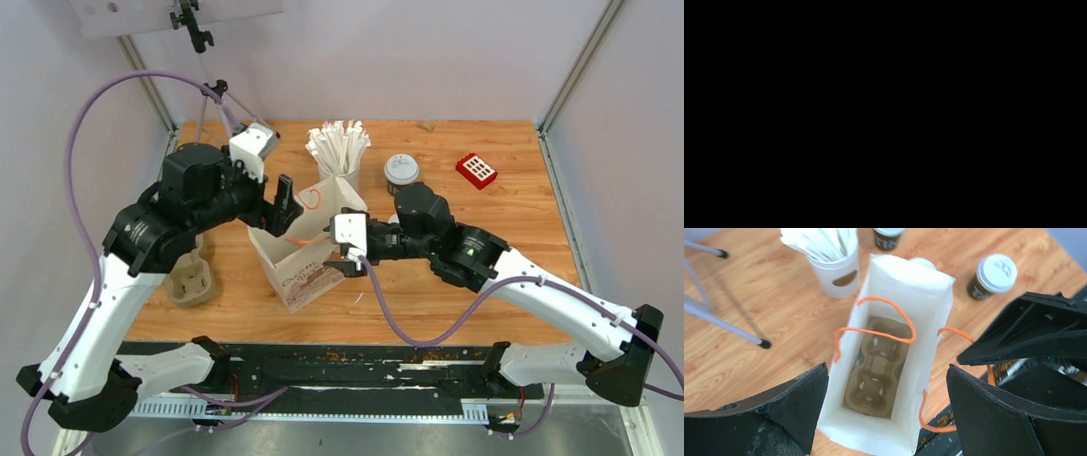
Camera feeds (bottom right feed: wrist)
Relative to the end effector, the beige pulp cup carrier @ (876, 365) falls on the left.
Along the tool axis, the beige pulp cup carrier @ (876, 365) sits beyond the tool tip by 6.5 in.
